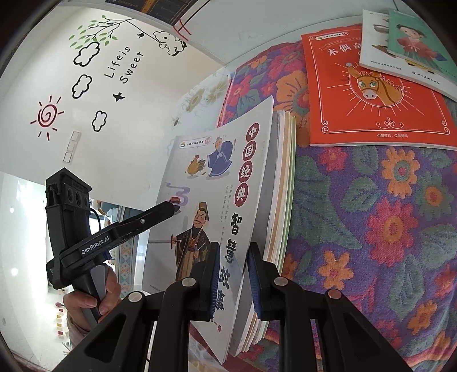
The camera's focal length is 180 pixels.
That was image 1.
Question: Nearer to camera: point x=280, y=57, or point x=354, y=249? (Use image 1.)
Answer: point x=354, y=249

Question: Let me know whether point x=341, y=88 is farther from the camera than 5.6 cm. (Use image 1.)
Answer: yes

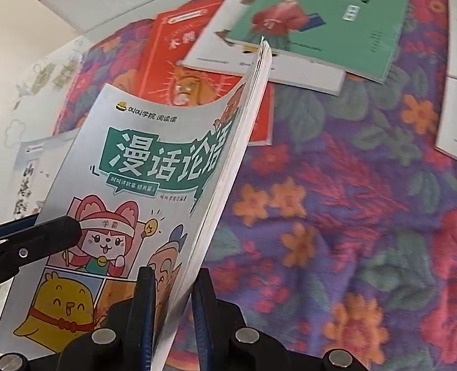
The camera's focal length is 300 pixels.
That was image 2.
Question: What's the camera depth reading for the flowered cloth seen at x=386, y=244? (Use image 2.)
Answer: around 18.1 cm

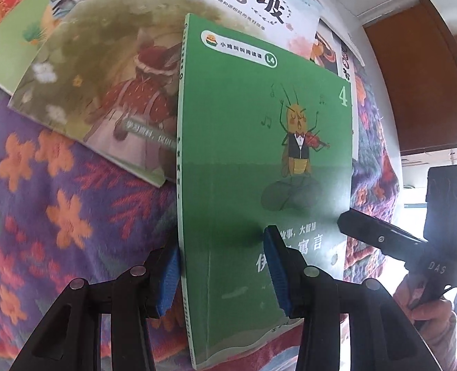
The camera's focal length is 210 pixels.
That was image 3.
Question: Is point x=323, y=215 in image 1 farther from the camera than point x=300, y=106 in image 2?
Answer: no

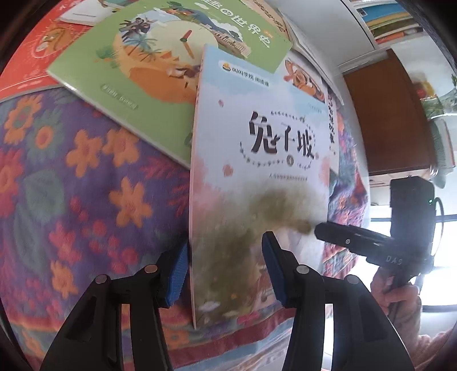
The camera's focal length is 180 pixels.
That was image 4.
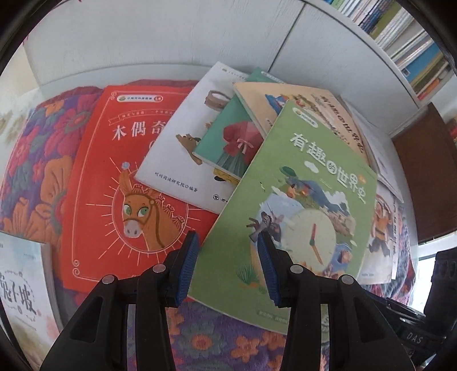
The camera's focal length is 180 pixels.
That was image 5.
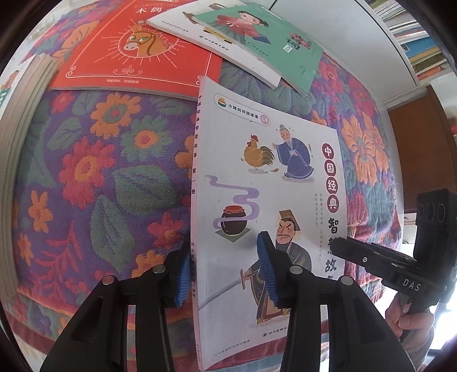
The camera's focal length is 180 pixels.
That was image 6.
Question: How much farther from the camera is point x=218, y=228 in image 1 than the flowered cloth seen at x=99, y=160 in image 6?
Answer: 5.1 cm

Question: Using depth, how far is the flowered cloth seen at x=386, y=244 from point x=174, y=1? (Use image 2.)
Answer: around 44.6 cm

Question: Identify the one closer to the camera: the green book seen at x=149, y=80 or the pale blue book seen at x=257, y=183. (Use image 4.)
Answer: the green book

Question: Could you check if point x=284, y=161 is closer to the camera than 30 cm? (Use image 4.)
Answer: yes

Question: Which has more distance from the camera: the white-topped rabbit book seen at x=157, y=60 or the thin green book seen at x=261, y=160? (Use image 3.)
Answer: the thin green book

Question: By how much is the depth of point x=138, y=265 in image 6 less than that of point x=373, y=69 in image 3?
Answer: 22.0 cm

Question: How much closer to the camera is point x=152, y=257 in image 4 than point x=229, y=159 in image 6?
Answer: 2.7 cm

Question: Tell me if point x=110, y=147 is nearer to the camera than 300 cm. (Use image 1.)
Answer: yes

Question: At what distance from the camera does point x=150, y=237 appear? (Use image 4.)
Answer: around 10.3 cm

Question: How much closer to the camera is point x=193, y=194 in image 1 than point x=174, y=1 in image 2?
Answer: 22.8 cm

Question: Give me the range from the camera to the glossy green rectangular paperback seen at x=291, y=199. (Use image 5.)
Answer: around 14.5 cm

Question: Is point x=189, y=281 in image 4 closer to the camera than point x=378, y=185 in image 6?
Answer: yes

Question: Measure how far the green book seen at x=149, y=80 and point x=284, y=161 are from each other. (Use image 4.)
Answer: around 13.0 cm

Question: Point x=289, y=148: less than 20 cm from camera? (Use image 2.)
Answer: no

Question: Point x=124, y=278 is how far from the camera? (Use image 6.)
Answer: around 9.6 cm

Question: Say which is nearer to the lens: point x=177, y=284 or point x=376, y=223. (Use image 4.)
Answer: point x=177, y=284

